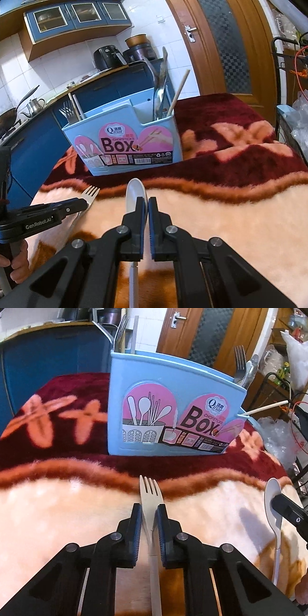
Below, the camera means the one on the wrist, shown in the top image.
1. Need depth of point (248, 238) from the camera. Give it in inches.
4.0in
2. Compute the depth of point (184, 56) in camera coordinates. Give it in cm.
120.7cm
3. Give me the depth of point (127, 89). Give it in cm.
101.2cm
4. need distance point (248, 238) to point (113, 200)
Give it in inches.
7.2in
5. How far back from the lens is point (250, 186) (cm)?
14.8cm
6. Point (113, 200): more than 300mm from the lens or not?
no
